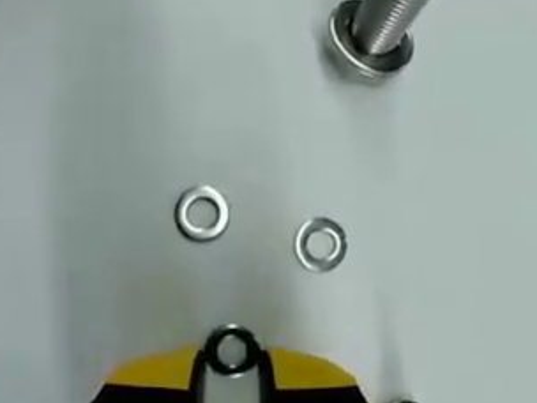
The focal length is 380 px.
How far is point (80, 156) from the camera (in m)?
0.137
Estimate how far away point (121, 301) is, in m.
0.126
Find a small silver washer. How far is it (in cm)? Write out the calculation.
Location: (204, 193)
Opposite edges: (202, 186), (202, 241)
Span in the image = 241 - 186 = 55 px
True span ~ 1.9 cm
Distance = focal length * true span / span in the image = 380 * 1.9 / 55 = 13.1 cm
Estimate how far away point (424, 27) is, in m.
0.148
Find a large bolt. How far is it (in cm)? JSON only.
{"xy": [371, 43], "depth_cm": 12.2}
